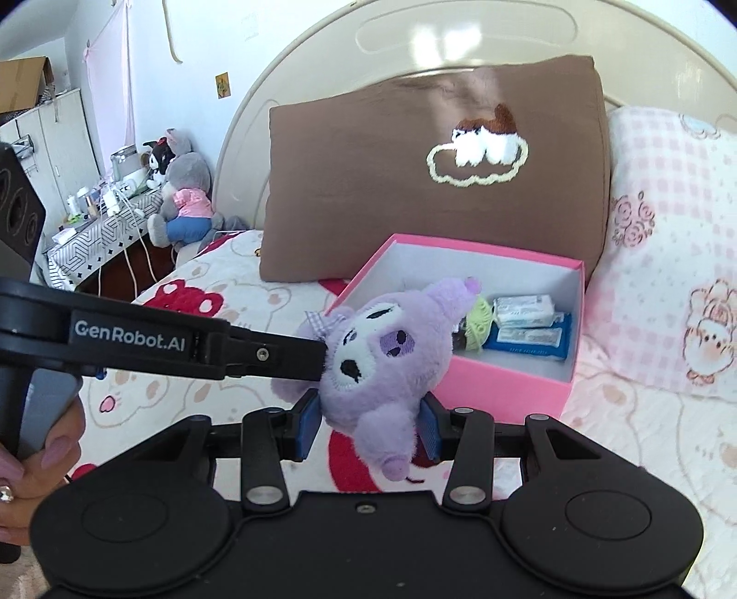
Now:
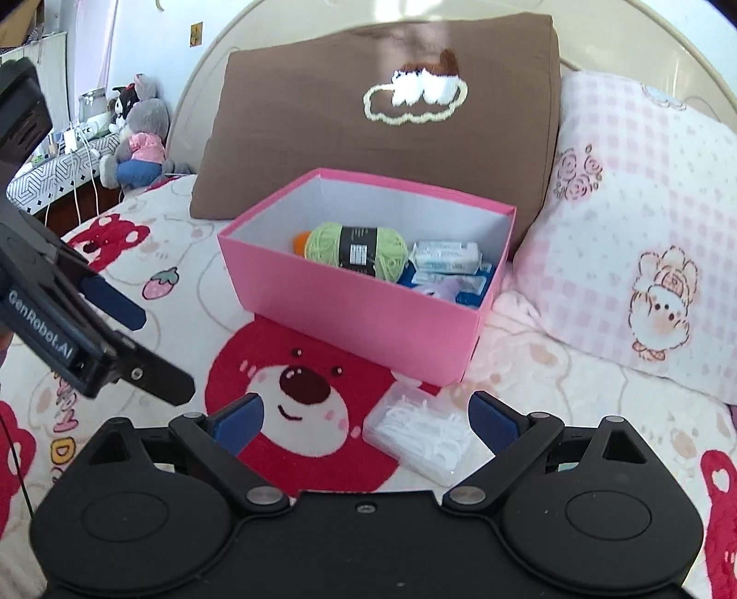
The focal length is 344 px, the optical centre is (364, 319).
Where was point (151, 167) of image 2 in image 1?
[200, 223]
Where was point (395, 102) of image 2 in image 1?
[459, 163]
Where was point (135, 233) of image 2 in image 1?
[208, 301]
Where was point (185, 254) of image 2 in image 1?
[269, 323]
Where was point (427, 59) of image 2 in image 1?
[482, 114]
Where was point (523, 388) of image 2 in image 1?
[601, 428]
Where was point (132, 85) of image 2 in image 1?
[164, 140]
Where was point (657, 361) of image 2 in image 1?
[707, 384]
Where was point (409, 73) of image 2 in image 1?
[469, 132]
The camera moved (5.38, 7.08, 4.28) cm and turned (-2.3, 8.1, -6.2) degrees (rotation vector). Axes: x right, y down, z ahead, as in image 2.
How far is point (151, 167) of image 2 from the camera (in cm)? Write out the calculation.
Match in image 1: (200, 223)
Lens distortion: too large to triangulate
Estimated depth ~ 90.8 cm
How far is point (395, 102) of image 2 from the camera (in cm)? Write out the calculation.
Match in image 1: (459, 163)
Lens distortion: too large to triangulate
Estimated depth ~ 40.3 cm
